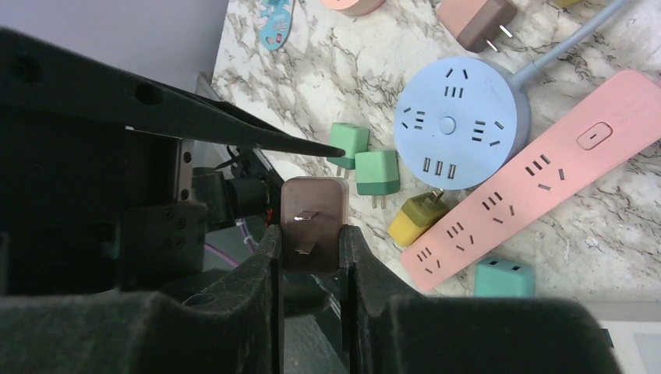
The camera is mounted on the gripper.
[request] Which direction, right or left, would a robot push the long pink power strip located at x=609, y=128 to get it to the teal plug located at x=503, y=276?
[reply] left
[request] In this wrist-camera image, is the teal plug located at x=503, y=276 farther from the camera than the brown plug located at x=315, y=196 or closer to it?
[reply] farther
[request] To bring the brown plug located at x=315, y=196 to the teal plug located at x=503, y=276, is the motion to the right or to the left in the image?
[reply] right
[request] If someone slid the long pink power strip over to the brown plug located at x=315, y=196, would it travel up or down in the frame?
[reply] down
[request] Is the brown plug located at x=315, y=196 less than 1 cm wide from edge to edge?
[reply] no
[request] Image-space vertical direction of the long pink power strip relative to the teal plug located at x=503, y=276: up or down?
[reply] up
